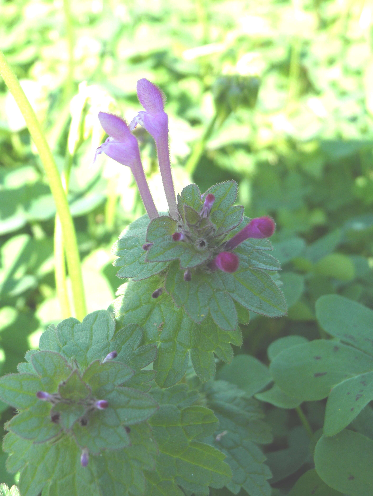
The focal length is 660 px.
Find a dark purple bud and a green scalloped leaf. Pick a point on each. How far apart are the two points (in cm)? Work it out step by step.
Dark purple bud: pixel (253, 231), depth: about 6.7 cm
Green scalloped leaf: pixel (176, 334), depth: about 7.0 cm
Gap across the image: about 1.3 cm
Depth gap = 7.0 - 6.7 = 0.3 cm
Straight-line distance = sqrt(gap across the image^2 + depth gap^2) = sqrt(1.3^2 + 0.3^2) = 1.3 cm
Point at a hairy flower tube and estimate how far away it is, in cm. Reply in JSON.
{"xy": [157, 132], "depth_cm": 7.4}
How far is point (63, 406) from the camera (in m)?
0.065
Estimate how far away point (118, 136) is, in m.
0.072
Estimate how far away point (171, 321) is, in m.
0.071
